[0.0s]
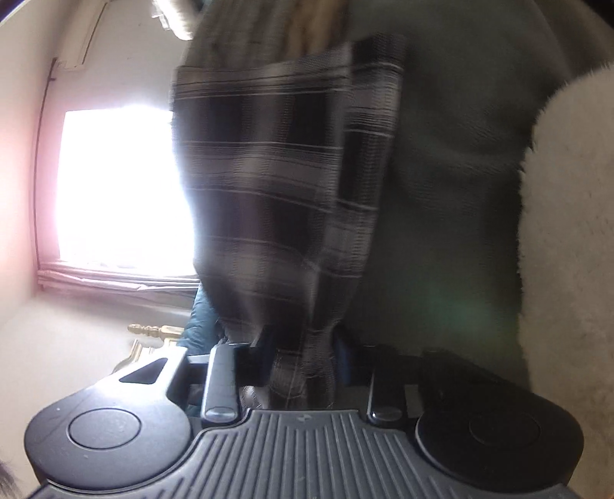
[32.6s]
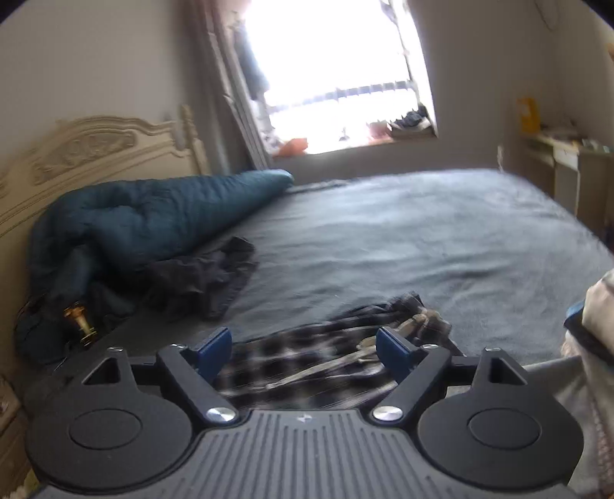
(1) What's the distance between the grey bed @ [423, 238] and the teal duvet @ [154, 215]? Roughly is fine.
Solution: 1.0 meters
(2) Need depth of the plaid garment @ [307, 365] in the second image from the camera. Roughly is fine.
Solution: 0.5 meters
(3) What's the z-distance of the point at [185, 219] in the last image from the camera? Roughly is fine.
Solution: 1.1 meters
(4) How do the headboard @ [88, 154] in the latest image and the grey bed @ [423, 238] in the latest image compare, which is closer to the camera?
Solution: the grey bed
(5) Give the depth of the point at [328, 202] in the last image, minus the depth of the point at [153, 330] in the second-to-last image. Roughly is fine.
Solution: -0.7 meters
